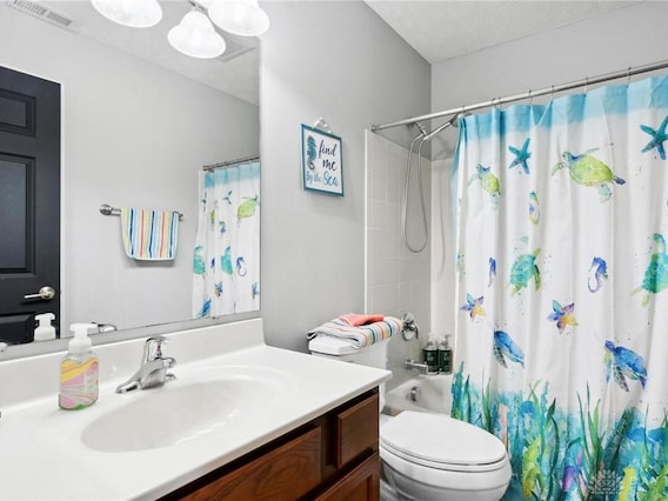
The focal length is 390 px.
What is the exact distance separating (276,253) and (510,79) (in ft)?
6.05

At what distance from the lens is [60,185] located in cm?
90

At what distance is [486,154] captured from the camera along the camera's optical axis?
5.92ft

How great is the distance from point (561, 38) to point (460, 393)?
6.55 feet

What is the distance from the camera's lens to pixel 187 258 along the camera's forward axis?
1.16 m

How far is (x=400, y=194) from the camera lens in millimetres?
2201

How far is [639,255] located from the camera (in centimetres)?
150

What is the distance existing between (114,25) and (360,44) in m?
1.20

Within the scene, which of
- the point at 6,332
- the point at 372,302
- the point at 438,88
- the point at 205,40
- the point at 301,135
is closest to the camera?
the point at 6,332

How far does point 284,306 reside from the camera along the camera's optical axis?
4.80ft

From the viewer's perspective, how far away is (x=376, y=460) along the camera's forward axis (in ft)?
3.27

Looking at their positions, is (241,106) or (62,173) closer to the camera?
(62,173)

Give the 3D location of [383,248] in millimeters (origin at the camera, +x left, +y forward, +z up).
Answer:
(-261, 2041, 9)

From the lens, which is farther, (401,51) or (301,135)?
(401,51)

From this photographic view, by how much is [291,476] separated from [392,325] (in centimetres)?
87

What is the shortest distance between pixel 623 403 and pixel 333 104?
169 centimetres

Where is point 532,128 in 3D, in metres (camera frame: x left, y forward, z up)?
(-0.87, 1.70, 0.53)

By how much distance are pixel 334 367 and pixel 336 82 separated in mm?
1257

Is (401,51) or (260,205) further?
(401,51)

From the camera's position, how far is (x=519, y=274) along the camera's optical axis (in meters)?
1.72

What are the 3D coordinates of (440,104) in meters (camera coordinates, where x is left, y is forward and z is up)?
(-0.70, 2.56, 0.96)

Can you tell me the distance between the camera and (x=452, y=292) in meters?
2.44

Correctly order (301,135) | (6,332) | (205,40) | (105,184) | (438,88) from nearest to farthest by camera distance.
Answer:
(6,332) < (105,184) < (205,40) < (301,135) < (438,88)
